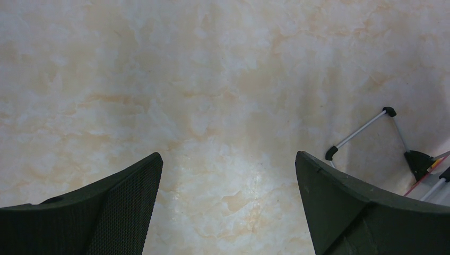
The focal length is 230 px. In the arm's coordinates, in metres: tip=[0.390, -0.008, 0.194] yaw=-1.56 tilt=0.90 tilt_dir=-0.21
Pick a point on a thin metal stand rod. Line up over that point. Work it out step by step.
Thin metal stand rod: pixel (347, 139)
Going straight down, the gripper lands at: (195, 141)
Error right in the image ≈ 0.255 m
Error up in the image ≈ 0.001 m
Image right, in the arm's axes = (cos(yaw), sin(yaw)) = (cos(-1.56), sin(-1.56)) = (0.011, -1.000)
Image up, in the arm's axes = (-sin(yaw), cos(yaw)) = (1.000, 0.011)
Move = error right * image right + error up * image up = 0.255 * (0.011, -1.000) + 0.001 * (1.000, 0.011) = (0.004, -0.255) m
Target = tip + move = (0.390, -0.008) + (0.004, -0.255) = (0.394, -0.263) m
Length of the move = sqrt(0.004^2 + (-0.255)^2) = 0.255 m
Lined up to begin with (within 0.02 m)? 0.255 >= 0.02, so no
